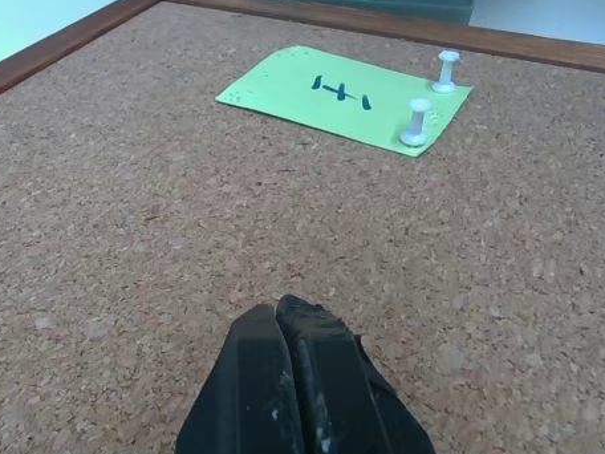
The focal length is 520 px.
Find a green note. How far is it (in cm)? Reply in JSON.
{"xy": [340, 96], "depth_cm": 17.5}
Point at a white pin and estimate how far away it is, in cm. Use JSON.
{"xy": [414, 136], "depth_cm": 15.3}
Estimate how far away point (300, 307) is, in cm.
9.8
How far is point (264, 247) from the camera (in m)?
0.126
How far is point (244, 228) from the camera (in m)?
0.132
